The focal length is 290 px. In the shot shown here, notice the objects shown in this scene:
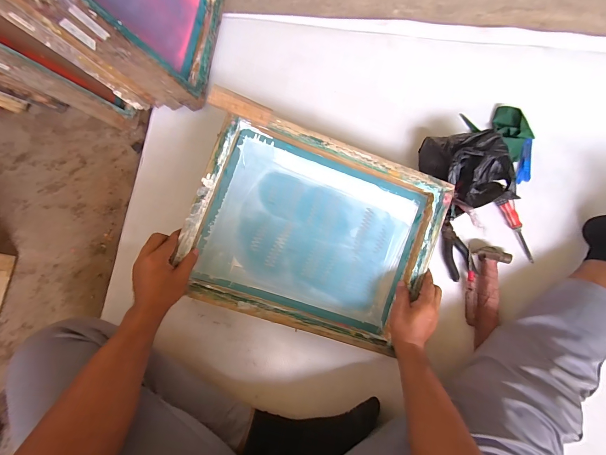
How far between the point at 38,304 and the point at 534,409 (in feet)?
3.041

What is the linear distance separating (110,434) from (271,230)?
1.204ft

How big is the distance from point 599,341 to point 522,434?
0.234 metres

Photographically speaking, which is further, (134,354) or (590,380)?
(590,380)

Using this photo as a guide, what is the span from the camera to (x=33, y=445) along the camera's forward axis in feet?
0.996

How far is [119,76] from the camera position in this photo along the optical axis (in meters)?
0.617

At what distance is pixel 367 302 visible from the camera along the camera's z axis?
0.577m

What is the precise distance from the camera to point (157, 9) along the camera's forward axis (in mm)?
632

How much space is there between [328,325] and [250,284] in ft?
0.542

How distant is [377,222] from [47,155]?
785mm

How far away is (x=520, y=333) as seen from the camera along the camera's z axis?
50.4cm

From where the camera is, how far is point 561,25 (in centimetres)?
80.7

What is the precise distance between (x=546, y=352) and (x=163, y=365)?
63.5 centimetres

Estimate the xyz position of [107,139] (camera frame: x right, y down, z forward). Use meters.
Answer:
(-0.485, -0.219, 0.714)

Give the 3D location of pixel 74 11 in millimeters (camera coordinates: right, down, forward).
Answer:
(-378, -357, 477)

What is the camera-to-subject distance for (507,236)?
63.5 cm

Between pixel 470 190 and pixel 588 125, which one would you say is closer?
pixel 470 190

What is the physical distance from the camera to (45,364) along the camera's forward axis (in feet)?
1.403

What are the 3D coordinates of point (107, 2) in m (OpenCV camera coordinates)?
(-0.365, -0.420, 0.538)

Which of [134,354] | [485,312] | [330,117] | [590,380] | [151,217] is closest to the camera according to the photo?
[134,354]

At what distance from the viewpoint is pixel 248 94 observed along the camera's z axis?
720 mm

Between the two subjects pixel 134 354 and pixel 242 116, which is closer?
pixel 134 354

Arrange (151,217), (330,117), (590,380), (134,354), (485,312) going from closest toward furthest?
(134,354) < (590,380) < (485,312) < (151,217) < (330,117)
